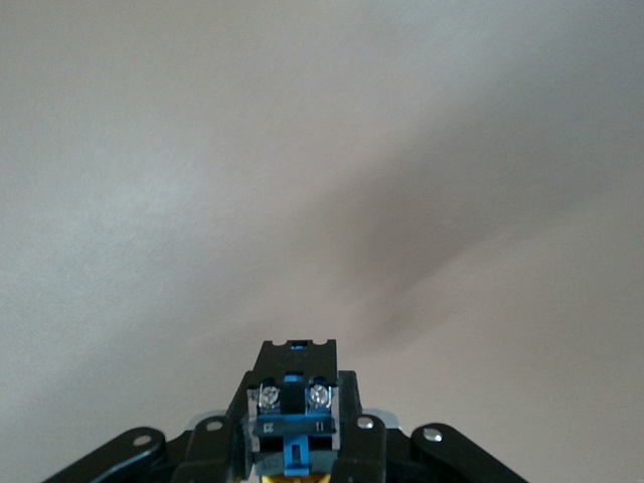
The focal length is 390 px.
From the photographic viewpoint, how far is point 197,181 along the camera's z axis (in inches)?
8.52

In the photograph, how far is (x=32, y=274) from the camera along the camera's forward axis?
229 millimetres

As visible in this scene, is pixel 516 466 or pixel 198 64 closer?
pixel 198 64

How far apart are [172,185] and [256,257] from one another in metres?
0.062

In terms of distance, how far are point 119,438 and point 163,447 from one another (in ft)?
0.043

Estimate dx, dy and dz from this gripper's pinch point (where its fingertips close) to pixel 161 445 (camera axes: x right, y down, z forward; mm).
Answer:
(-36, -6, -55)

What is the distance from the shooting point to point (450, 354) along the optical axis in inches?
10.24

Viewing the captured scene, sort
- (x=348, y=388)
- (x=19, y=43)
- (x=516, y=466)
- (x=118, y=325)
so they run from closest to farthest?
(x=348, y=388)
(x=19, y=43)
(x=118, y=325)
(x=516, y=466)

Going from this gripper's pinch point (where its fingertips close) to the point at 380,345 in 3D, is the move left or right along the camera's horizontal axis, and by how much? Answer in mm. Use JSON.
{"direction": "right", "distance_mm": 47}

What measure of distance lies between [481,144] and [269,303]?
155 mm

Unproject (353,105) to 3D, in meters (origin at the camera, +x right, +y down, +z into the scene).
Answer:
(0.015, -0.075, 0.208)

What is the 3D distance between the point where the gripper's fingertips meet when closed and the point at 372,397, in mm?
120

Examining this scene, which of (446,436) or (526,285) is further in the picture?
(526,285)

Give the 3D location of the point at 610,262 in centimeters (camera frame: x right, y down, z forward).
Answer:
(18.0, 1.0, 24.3)

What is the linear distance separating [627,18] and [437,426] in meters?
0.227

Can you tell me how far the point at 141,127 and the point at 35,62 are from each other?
57 millimetres

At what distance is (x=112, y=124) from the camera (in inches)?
8.07

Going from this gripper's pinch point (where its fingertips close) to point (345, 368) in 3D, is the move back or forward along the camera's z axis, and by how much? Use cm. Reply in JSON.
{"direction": "forward", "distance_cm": 9.5}

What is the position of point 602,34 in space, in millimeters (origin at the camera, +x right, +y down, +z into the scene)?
(144, -110, 202)

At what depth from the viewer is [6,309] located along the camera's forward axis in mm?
235

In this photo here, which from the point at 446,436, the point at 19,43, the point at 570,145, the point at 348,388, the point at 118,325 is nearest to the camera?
the point at 446,436

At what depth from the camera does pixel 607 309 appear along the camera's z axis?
0.832ft

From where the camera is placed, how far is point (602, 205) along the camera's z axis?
231 millimetres

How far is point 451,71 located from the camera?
20.4 centimetres

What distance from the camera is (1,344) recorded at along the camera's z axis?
0.795ft

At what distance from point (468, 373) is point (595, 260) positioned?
0.357 ft

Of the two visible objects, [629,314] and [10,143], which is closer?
[10,143]
